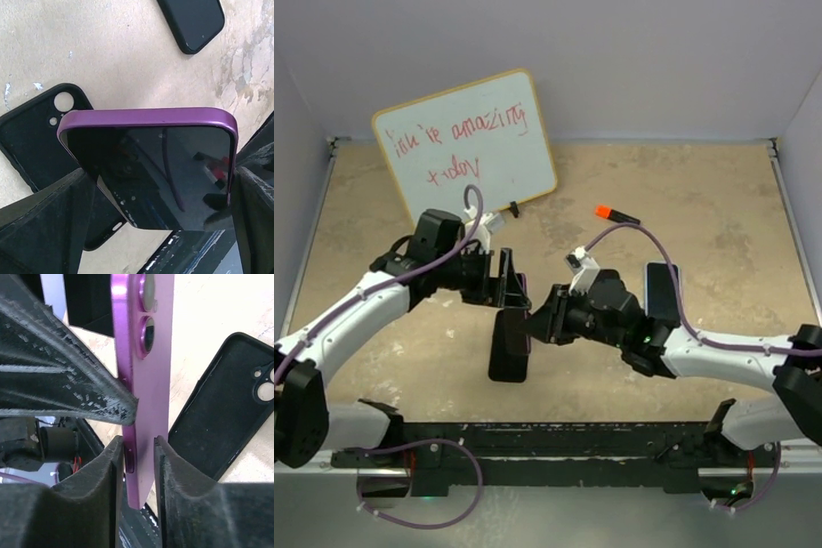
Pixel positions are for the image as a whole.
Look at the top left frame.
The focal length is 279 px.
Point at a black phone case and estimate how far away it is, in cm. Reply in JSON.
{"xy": [29, 143], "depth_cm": 21.6}
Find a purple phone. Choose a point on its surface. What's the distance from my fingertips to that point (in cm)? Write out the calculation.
Where the fingertips would meet: pixel (163, 173), depth: about 14.8 cm
Purple phone: pixel (148, 162), depth: about 11.9 cm
Forward = object depth - fingertip depth = 11.9 - 14.8 = -2.9 cm
Right of the fingertips: about -0.5 cm
Down from the fingertips: about -0.9 cm
Total distance = sqrt(forward^2 + right^2 + down^2) = sqrt((-2.9)^2 + (-0.5)^2 + (-0.9)^2) = 3.1 cm
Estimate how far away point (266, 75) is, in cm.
42.7
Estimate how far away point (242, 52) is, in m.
0.379
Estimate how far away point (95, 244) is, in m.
0.272
